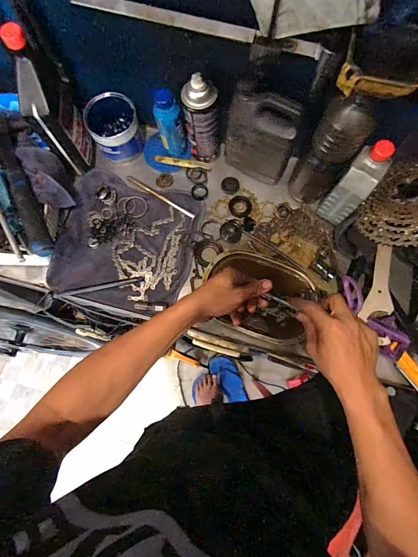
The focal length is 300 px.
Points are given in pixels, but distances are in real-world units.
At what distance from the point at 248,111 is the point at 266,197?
184 mm

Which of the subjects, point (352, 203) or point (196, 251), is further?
point (196, 251)

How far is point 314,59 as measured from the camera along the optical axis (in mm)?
439

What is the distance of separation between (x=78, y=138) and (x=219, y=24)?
327mm

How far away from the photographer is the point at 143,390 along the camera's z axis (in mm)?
1299

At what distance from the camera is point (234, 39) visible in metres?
0.441

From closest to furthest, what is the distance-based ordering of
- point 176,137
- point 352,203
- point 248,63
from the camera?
point 248,63 < point 352,203 < point 176,137

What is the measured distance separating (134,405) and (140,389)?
6.6 cm

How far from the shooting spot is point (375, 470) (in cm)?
35.9

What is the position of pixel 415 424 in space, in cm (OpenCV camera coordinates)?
(70.6, 49.7, 103.7)

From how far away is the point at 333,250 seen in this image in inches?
24.03

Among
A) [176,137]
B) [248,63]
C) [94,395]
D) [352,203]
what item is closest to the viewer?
[94,395]

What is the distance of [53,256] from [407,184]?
67.9 cm

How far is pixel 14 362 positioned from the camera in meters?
1.382

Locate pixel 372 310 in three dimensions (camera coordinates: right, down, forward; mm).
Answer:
(292, 58, 543)

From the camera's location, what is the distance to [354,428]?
0.385 metres

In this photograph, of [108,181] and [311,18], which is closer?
[311,18]

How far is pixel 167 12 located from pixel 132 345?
18.51 inches

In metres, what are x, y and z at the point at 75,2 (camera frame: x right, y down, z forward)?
(-0.198, -0.409, 0.451)

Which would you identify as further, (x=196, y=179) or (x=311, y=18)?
(x=196, y=179)

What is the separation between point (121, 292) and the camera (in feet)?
1.932

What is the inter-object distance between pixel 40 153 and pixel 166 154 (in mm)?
247

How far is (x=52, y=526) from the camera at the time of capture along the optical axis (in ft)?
0.763
